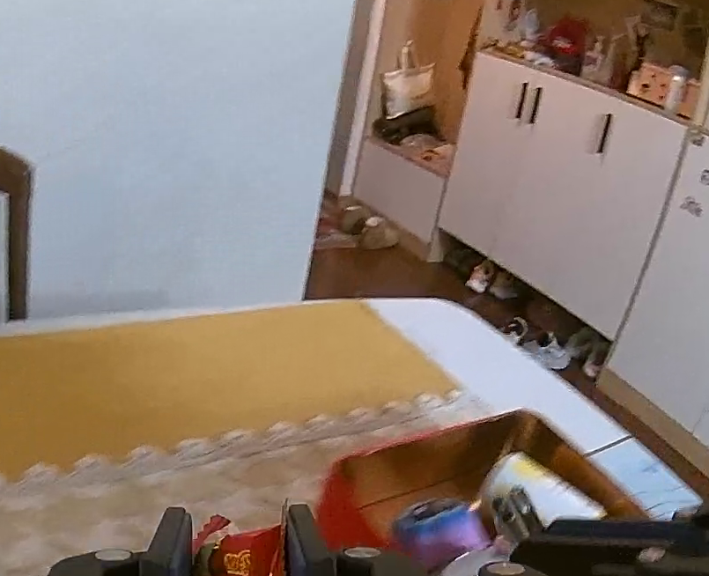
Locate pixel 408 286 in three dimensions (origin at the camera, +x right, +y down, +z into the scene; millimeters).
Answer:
(218, -8, 2677)

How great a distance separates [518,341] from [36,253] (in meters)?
1.64

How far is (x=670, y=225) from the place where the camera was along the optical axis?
194.9cm

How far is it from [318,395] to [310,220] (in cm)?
99.4

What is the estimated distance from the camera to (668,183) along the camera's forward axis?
1944 millimetres

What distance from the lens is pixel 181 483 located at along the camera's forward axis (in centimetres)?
38.7

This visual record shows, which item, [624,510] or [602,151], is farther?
[602,151]

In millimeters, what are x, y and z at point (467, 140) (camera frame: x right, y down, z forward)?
(471, -604, 2637)

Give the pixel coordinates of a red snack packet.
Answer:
[247, 572]

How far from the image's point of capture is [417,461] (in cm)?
40.2

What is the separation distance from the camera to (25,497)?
13.43 inches

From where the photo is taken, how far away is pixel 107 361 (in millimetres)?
484

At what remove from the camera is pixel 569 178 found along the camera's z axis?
2259 millimetres

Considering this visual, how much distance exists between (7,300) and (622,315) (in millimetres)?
1890

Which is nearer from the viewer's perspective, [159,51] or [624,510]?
[624,510]

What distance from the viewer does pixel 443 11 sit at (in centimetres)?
301.8

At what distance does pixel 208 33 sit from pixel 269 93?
0.18 meters

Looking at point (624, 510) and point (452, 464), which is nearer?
point (624, 510)
